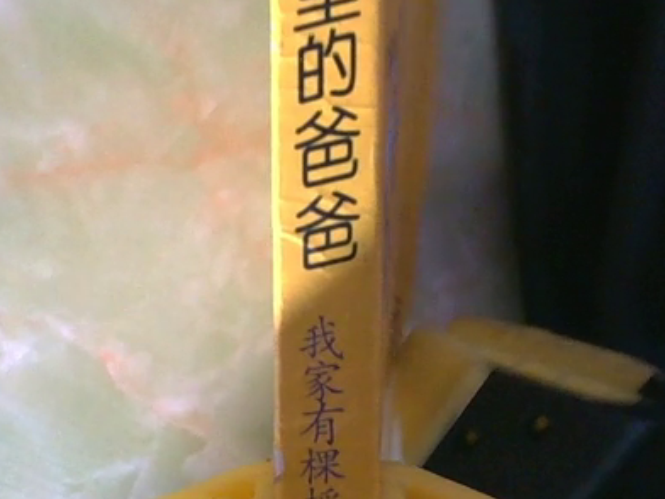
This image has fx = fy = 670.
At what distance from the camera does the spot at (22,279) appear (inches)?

~6.2 in.

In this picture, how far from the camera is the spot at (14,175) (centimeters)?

~15.0 cm.

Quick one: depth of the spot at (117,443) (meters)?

~0.178 m.

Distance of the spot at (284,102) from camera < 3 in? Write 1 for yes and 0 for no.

1

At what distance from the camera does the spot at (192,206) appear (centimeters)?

~17.6 cm.

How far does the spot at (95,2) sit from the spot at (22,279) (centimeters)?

~6.7 cm.

